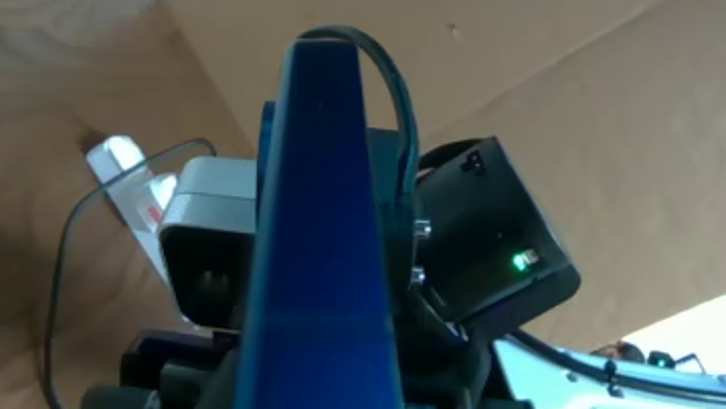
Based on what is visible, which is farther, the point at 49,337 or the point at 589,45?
the point at 589,45

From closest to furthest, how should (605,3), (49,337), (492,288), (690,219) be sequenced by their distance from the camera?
(492,288)
(49,337)
(605,3)
(690,219)

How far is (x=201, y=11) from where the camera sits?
1.002 metres

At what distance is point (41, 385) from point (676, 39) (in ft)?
2.766

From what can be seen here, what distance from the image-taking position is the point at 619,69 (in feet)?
2.984

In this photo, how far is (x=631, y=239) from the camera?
3.179ft

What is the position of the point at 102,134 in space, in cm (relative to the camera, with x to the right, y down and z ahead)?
(-27.4, -7.3, 66.4)

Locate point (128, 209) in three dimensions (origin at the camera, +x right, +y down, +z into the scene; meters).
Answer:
(-0.227, 0.005, 0.619)

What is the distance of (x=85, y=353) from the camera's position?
1.628ft

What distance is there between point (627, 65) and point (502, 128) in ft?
0.601

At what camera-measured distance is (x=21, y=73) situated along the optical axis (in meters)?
0.584

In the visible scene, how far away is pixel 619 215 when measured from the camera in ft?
3.162

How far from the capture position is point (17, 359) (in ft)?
1.420

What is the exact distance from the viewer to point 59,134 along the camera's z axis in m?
0.597

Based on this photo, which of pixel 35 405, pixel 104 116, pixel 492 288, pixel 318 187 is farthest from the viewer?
pixel 104 116

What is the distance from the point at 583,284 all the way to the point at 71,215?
2.395 feet

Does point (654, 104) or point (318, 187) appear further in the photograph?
point (654, 104)

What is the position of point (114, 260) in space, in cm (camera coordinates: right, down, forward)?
(-22.6, 5.0, 58.3)

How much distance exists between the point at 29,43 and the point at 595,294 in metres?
0.819

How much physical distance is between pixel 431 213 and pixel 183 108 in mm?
703

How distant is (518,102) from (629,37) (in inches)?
6.49

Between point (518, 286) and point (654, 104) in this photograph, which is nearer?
point (518, 286)

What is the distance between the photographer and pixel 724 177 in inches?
36.36
